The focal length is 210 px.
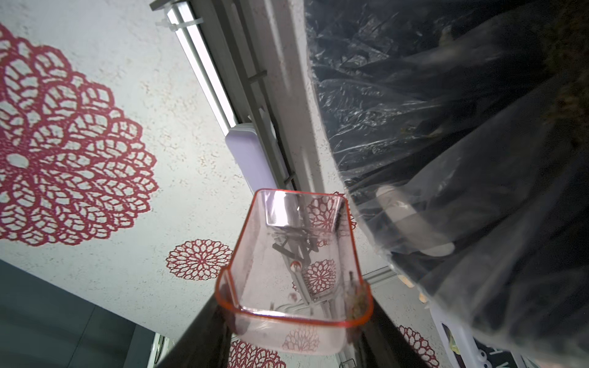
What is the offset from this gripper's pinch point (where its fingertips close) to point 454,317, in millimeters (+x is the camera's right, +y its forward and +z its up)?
(80, 7, -13)

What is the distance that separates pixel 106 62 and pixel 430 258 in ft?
1.405

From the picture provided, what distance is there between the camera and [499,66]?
15.3 centimetres

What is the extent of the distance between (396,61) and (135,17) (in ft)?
1.058

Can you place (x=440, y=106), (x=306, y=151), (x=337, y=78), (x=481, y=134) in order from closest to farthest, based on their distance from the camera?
(x=481, y=134), (x=440, y=106), (x=337, y=78), (x=306, y=151)

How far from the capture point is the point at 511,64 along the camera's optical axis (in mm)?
149

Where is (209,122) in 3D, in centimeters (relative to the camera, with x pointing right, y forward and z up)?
(-14.4, 36.2, 9.6)

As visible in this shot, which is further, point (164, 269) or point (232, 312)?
point (164, 269)

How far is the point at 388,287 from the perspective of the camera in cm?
80.9

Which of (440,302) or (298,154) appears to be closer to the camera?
(440,302)

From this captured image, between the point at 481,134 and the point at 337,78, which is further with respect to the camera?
the point at 337,78

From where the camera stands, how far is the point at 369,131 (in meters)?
0.208

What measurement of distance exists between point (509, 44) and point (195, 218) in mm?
524

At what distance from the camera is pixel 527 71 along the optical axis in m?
0.147

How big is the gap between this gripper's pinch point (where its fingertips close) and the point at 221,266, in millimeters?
557

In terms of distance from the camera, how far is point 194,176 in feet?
1.352

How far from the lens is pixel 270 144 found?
277mm

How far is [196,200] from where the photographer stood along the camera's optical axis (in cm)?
44.5

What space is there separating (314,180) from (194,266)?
1.284 feet

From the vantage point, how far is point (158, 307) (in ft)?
2.035

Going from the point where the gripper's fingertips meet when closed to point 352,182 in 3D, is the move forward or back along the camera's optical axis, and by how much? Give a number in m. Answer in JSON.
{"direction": "forward", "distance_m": 0.123}

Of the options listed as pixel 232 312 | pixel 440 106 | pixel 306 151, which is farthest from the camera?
pixel 306 151

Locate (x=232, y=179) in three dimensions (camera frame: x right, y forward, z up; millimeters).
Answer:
(-127, 439, 2)

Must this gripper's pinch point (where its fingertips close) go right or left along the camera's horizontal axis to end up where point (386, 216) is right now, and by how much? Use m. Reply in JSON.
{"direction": "right", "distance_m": 0.084}

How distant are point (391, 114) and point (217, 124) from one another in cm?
28.8

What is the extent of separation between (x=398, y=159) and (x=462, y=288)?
124 mm

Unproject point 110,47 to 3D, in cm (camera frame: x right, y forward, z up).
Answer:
(-24.4, 27.6, 16.6)
